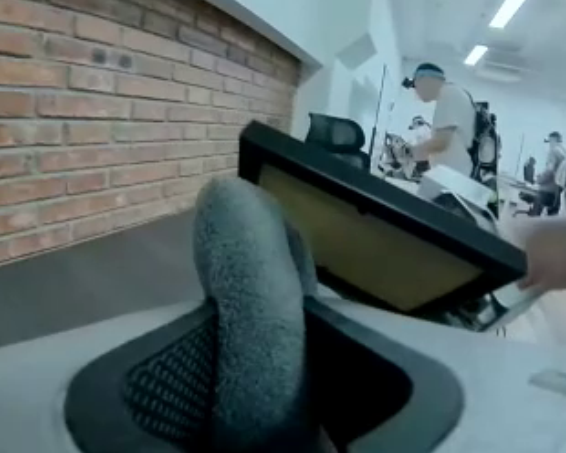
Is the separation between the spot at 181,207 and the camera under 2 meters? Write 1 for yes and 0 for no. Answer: 1
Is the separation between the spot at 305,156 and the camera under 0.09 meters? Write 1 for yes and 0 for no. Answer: 0
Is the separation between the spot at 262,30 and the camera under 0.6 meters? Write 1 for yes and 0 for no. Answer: 0
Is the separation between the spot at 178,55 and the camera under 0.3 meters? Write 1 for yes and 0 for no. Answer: 0
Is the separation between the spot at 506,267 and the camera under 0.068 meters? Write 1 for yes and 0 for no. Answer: 0
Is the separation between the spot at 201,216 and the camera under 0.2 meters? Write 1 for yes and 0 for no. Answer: 1
